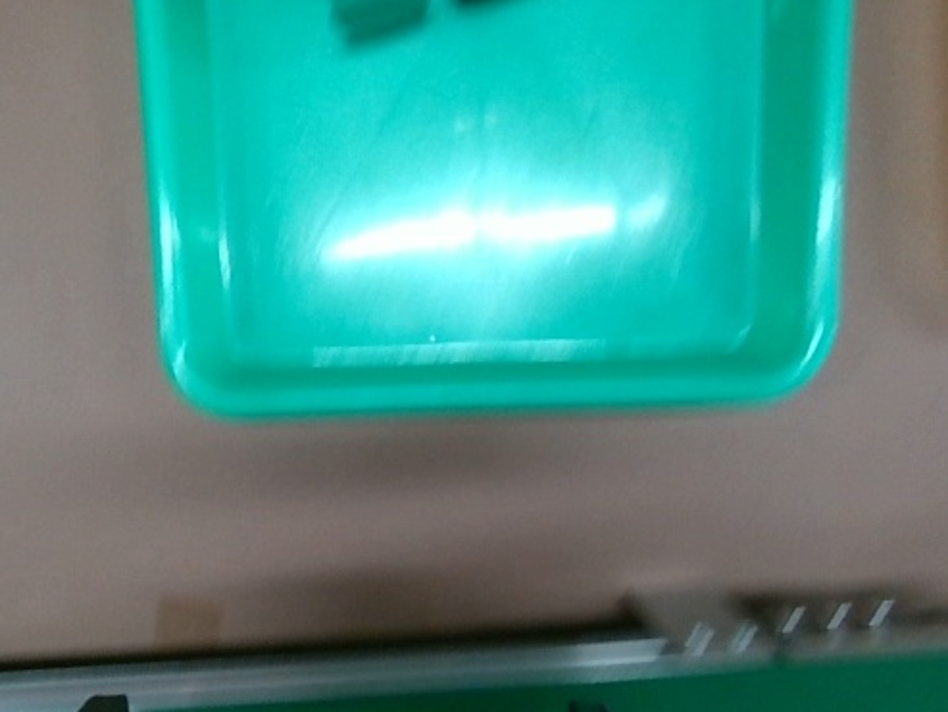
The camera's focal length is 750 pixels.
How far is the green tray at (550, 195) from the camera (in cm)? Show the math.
Real span ~ 25.1 cm
Edges: (152, 200), (841, 200)
Span in the image = 841 - 152 = 689 px
Depth = focal length * real span / span in the image = 750 * 25.1 / 689 = 27.3 cm
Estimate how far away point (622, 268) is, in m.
0.294
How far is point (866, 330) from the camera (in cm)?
29.1
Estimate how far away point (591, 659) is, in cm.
25.6
